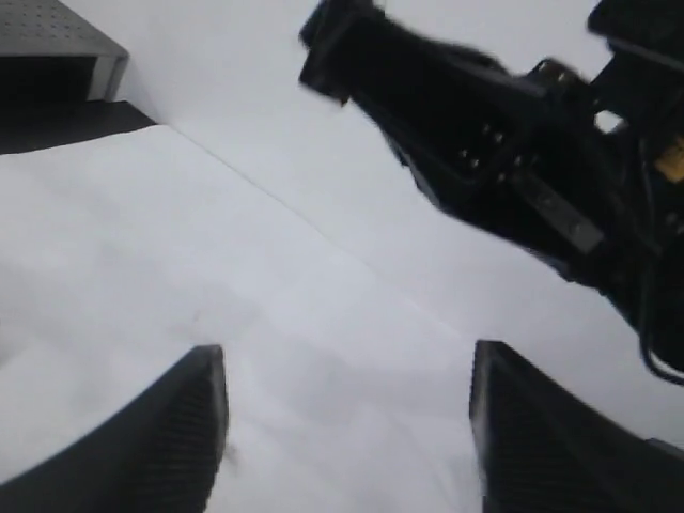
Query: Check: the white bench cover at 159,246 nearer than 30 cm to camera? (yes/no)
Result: No
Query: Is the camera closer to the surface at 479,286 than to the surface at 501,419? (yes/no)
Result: No
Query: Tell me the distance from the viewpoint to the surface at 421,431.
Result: Maybe 53.6 cm.
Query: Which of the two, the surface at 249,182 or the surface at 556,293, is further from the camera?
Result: The more distant is the surface at 249,182.
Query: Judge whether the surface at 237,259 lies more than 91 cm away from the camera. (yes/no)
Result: No
